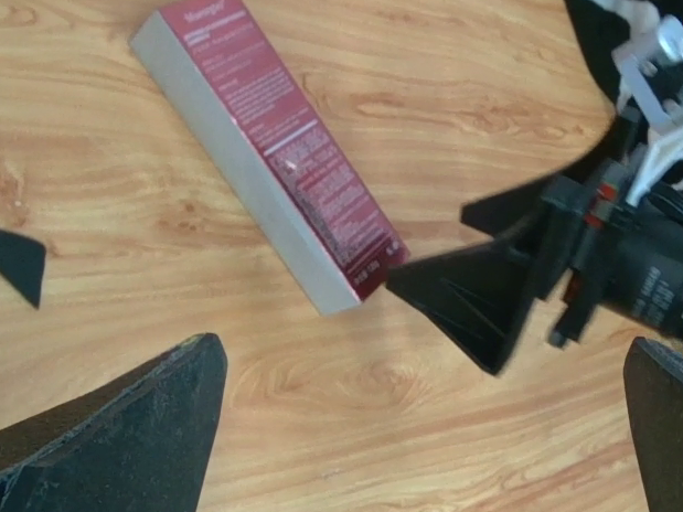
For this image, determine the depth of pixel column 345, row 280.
16.4 in
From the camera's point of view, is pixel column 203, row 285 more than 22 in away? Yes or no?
No
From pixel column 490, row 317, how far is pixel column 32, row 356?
8.4 in
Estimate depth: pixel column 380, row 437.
17.8 in
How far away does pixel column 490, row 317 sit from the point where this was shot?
13.2 in
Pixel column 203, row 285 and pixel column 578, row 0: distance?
21.3 in
